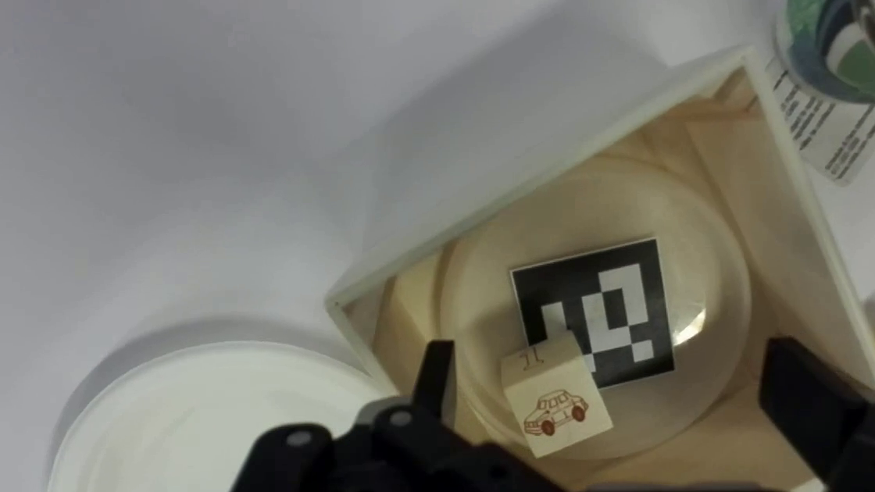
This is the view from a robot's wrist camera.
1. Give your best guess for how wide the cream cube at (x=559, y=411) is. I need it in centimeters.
3.1
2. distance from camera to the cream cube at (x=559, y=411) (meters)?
0.203
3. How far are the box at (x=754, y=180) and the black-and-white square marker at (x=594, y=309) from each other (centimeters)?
6.9
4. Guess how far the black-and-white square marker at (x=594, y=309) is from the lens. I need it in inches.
8.3
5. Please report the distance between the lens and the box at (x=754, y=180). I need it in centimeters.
18.4
